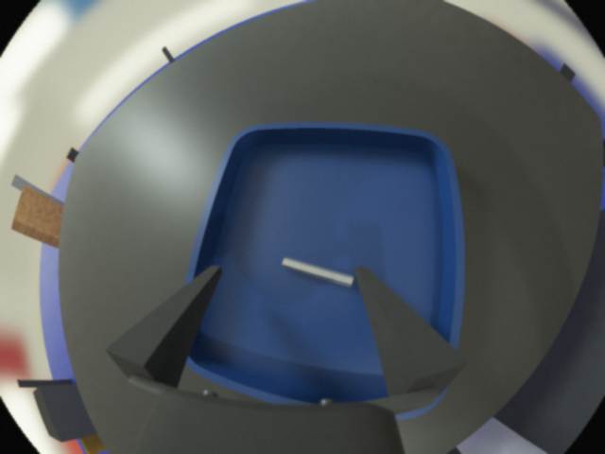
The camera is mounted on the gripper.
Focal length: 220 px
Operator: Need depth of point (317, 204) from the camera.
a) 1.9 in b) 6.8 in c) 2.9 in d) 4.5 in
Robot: b)
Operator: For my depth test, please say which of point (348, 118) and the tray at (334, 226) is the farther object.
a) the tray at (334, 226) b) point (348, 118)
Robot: b)
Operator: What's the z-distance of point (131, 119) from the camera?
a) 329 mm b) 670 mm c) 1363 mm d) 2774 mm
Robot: a)
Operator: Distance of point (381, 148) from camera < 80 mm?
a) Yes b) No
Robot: b)
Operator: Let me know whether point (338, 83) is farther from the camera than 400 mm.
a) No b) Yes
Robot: a)
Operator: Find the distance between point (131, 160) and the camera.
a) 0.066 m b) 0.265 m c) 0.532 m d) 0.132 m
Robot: b)
